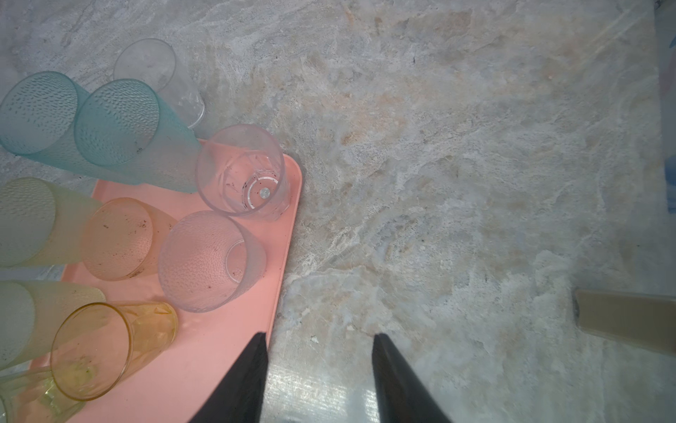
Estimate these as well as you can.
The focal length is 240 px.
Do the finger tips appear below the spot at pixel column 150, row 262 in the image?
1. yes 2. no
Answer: 1
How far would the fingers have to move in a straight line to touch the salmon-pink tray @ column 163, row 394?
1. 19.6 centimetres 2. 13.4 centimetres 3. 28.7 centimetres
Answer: 3
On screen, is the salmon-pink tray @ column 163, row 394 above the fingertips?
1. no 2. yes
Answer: 1
